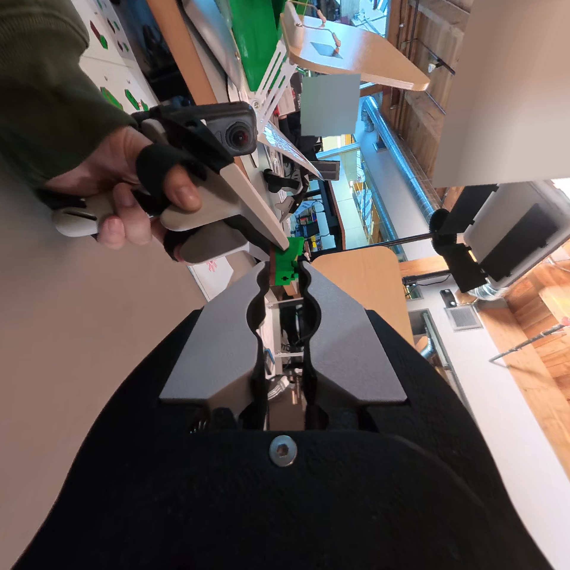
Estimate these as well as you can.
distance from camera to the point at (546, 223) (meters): 0.508
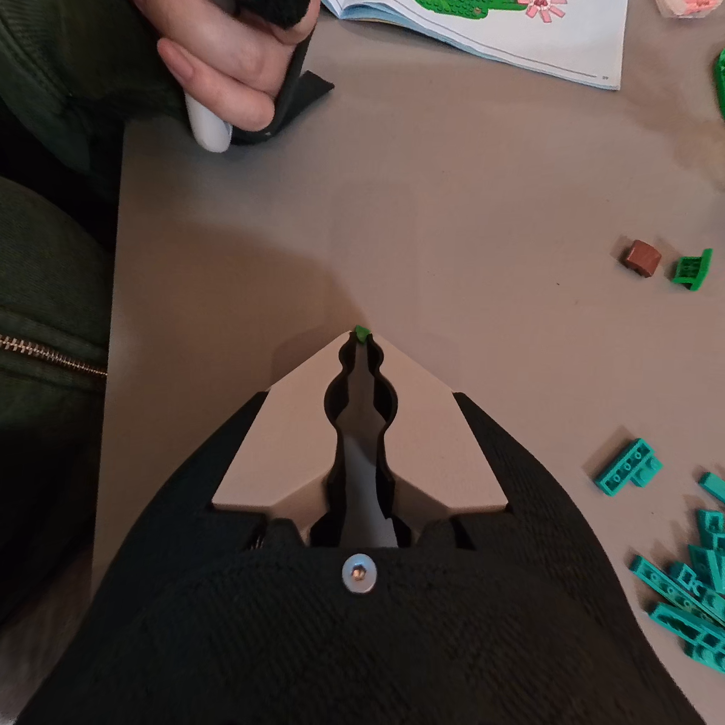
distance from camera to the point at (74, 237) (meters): 0.156
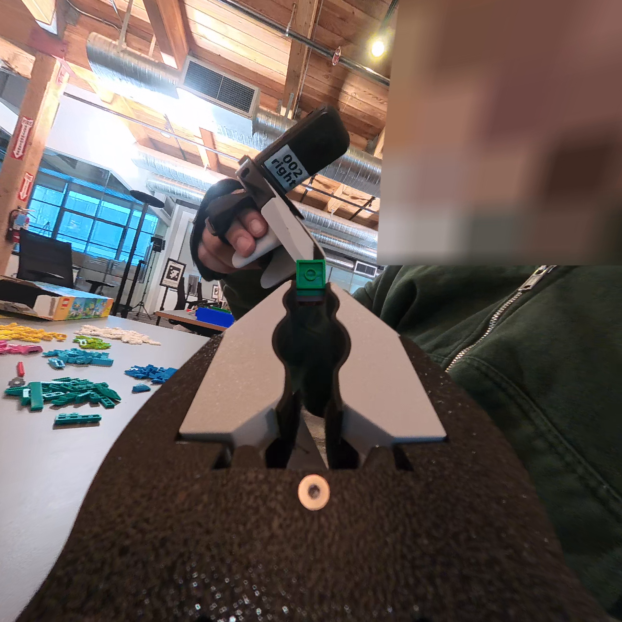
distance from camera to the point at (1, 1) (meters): 2.642
